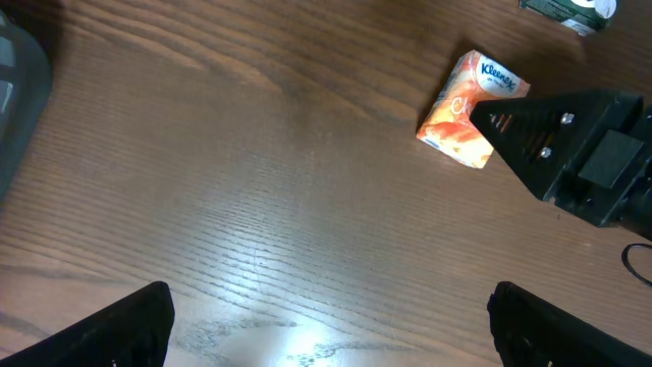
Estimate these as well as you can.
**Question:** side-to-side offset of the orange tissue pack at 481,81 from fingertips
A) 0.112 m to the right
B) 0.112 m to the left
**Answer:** A

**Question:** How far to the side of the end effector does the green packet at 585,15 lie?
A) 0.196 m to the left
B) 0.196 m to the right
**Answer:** B

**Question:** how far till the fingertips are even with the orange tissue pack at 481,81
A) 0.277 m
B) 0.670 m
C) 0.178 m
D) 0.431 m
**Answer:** C

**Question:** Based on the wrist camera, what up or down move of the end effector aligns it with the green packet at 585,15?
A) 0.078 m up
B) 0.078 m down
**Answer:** A

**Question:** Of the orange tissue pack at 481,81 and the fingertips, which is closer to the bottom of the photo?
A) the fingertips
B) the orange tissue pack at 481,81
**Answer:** A

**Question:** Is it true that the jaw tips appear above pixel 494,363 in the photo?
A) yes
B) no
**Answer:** A

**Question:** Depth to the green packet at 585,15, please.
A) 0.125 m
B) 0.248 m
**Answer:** B

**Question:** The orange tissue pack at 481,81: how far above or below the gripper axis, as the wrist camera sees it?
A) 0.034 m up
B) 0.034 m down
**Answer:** A

